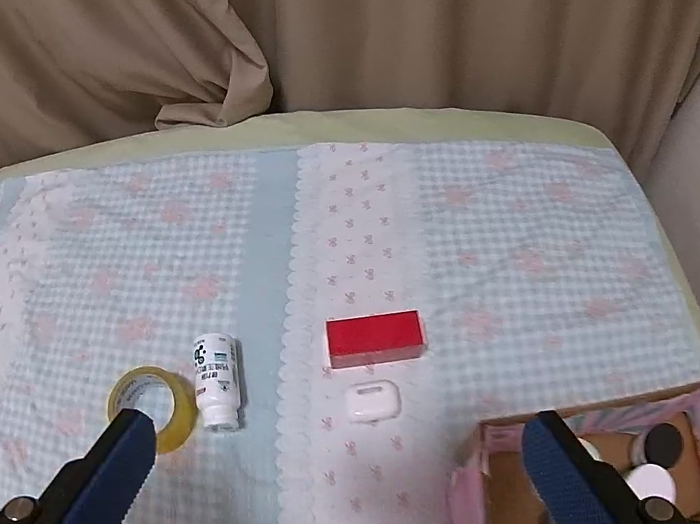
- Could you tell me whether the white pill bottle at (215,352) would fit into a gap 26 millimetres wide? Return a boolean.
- false
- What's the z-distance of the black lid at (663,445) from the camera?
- 33.9 centimetres
